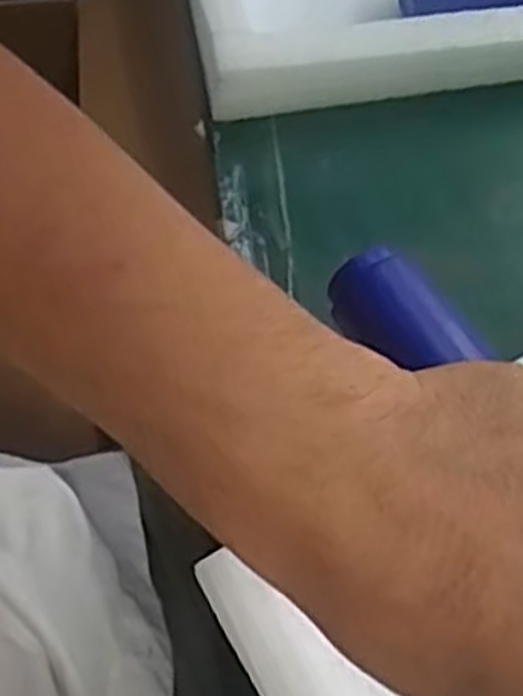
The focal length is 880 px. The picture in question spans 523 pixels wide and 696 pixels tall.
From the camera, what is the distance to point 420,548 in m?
0.199

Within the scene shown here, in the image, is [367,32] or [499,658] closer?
[499,658]

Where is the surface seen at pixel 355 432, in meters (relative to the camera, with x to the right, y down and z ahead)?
(0.022, 0.019, 0.205)

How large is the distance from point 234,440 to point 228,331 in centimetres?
2.6

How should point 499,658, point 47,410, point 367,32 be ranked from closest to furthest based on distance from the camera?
1. point 499,658
2. point 367,32
3. point 47,410

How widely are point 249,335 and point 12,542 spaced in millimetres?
302

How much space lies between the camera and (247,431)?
0.202 m

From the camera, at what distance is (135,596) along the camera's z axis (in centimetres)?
46.2

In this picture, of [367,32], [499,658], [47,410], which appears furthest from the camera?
[47,410]

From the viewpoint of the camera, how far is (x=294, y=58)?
40.9 centimetres

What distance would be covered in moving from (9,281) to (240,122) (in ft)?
0.855

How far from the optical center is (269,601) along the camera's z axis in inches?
12.85

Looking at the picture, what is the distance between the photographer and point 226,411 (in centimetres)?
20.2

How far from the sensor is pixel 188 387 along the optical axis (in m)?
0.203

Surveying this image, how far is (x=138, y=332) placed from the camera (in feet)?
0.675

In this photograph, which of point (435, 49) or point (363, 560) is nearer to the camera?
point (363, 560)

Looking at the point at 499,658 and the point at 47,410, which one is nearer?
the point at 499,658

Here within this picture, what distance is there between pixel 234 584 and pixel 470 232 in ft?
0.709

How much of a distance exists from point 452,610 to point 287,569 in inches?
1.48

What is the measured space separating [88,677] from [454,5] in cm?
37.1

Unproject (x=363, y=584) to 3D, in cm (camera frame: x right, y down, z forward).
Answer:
(2.2, 5.2, 20.1)

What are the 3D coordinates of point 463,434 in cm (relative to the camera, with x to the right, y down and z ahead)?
(4.7, 2.0, 20.8)

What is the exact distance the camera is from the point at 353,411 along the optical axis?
0.679 feet
